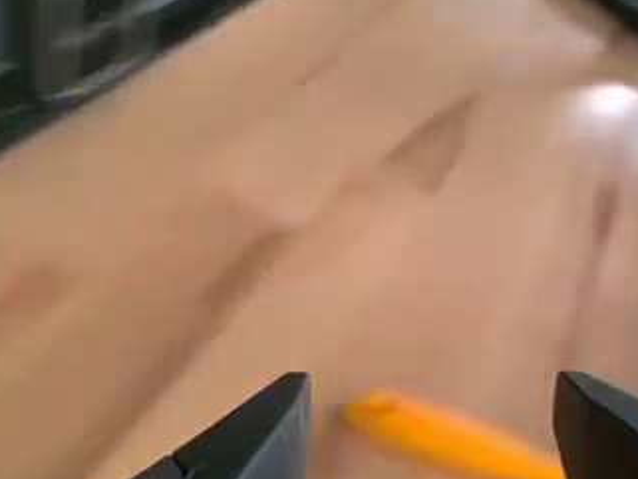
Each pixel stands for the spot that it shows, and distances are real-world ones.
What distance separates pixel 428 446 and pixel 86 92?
17.8 cm

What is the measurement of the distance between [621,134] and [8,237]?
37.7cm

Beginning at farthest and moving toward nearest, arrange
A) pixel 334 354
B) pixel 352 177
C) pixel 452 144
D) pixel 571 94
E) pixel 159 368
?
pixel 571 94 > pixel 452 144 > pixel 352 177 > pixel 334 354 > pixel 159 368

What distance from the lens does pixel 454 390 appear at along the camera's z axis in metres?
0.239

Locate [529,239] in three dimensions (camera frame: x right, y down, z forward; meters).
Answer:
(0.106, 0.000, 0.315)

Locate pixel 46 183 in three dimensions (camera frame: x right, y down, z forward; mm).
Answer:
(-92, -18, 230)

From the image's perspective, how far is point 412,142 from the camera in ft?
1.072

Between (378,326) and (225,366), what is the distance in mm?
63

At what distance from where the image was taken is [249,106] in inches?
11.62

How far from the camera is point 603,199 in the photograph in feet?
1.197

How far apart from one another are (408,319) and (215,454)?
0.609 feet

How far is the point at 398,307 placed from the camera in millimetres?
255

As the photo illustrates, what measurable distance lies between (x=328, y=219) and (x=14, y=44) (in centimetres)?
12.6

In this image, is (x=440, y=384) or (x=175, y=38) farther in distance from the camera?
(x=175, y=38)

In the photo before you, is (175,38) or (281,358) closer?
(281,358)

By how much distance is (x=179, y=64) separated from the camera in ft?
0.969

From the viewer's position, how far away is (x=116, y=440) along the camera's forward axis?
184 mm

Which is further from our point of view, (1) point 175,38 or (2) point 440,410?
(1) point 175,38

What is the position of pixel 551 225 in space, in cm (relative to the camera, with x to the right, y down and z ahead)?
(12.2, -0.7, 32.9)

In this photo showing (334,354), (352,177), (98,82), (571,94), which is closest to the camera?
(334,354)

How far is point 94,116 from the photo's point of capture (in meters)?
0.257

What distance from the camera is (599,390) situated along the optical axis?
0.090 meters

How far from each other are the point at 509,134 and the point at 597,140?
79mm
